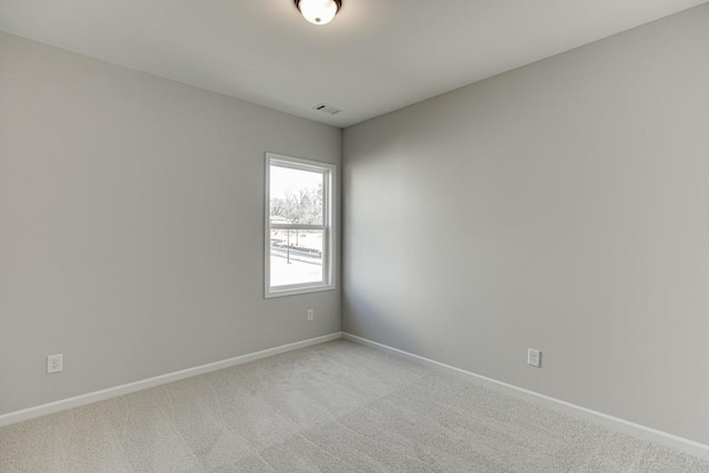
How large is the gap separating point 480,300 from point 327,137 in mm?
2513

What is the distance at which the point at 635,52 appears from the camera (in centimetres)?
227

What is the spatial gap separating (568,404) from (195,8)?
3.55 metres

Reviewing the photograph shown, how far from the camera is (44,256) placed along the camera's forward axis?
251cm

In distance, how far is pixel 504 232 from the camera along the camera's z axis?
2.91 metres

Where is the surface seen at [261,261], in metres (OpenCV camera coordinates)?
(-0.95, 0.26, 3.66)

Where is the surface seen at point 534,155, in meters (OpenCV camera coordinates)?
(1.37, -0.62, 2.72)

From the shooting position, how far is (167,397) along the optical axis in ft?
9.10

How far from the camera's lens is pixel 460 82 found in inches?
121

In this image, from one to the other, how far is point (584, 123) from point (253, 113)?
2.87 metres

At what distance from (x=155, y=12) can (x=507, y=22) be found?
2.14 metres

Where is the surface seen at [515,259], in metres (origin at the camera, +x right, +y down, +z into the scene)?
(1.28, 0.19, 2.85)

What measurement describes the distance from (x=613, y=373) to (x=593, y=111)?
1759 mm

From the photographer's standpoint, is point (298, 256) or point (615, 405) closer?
point (615, 405)

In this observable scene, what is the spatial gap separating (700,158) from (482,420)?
6.79ft

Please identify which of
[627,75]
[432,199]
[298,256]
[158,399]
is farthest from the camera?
[298,256]

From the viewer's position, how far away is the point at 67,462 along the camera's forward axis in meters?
1.97

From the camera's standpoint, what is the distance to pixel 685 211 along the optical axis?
6.90 ft

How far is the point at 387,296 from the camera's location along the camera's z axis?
3.84 m

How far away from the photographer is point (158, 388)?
2.94m

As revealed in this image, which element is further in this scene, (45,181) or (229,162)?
(229,162)

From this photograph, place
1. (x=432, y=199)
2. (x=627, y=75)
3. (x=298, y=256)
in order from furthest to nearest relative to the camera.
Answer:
(x=298, y=256) → (x=432, y=199) → (x=627, y=75)

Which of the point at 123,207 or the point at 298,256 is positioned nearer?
the point at 123,207
